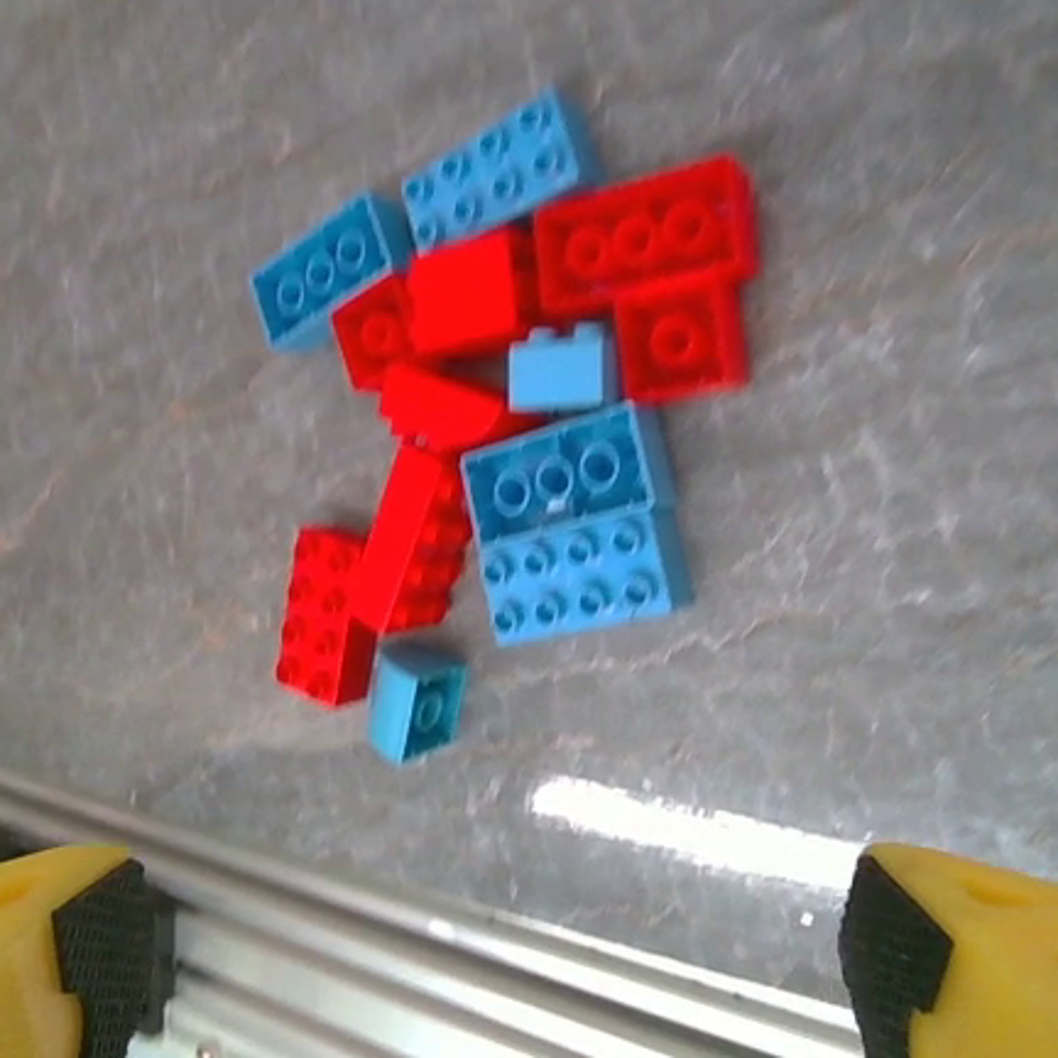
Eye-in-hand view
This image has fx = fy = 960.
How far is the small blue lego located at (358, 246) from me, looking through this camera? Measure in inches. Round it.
14 inches
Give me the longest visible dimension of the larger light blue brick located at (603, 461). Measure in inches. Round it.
3 inches
